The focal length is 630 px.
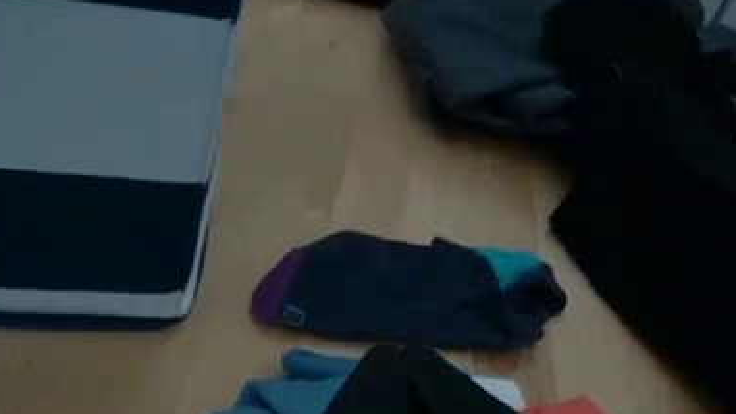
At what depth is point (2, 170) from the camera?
22.2 centimetres

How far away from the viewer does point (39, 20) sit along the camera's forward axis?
7.33 inches

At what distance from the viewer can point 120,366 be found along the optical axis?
0.269 m

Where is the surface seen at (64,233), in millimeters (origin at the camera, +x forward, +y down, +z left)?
(247, 11, 122)

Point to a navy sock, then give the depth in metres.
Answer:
[403,289], 0.330 metres

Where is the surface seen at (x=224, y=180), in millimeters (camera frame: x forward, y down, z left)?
(390, -16, 90)

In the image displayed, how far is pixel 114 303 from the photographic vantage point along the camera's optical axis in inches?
10.96

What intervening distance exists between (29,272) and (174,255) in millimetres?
61

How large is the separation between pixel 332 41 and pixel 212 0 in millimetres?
401

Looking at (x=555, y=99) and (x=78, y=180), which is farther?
(x=555, y=99)

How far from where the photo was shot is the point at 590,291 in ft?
1.231

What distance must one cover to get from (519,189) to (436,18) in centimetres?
17.1

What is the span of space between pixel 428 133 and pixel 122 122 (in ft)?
0.988

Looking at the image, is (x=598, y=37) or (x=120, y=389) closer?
(x=120, y=389)

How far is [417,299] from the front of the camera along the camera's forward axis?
328 mm

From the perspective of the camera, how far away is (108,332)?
0.283 meters

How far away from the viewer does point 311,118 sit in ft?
1.531

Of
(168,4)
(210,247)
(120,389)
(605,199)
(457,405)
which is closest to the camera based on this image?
(457,405)
